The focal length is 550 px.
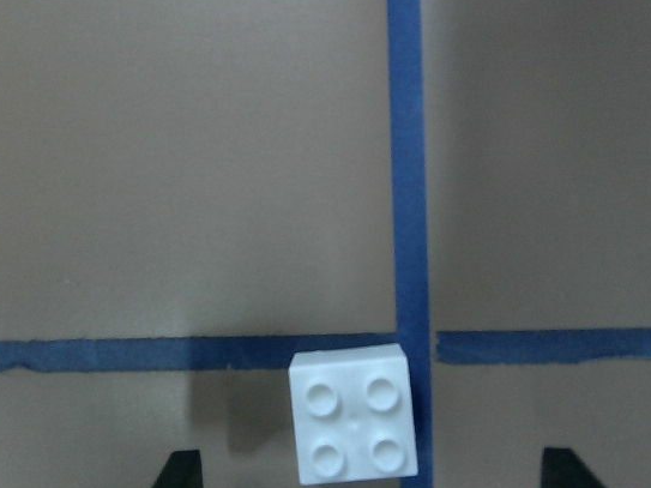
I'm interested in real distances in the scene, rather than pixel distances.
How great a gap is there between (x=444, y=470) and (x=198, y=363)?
0.08 meters

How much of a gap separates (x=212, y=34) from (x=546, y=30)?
95 millimetres

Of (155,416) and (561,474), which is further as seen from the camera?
(155,416)

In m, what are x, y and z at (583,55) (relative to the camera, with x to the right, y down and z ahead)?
(0.073, -0.053, 0.156)

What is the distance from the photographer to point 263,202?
16.2 centimetres

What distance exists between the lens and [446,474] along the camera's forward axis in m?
0.16

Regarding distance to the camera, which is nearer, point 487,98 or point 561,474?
point 561,474

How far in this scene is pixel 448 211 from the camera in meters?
0.16

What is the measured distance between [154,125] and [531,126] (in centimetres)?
10.9

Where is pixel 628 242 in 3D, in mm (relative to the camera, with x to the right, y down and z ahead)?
(87, 0, 157)

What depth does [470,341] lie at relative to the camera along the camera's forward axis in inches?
6.28

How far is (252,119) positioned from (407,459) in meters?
0.10

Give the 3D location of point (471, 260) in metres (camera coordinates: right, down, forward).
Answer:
(0.042, 0.005, 0.159)

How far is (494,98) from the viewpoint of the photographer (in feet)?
0.52

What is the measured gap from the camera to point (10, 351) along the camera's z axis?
0.17 meters

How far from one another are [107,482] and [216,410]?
0.04 metres

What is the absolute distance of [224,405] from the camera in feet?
0.54

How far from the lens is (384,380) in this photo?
147 mm

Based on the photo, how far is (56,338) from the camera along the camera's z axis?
0.16 metres

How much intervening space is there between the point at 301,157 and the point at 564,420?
108 millimetres

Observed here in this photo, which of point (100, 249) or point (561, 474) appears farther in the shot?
point (100, 249)
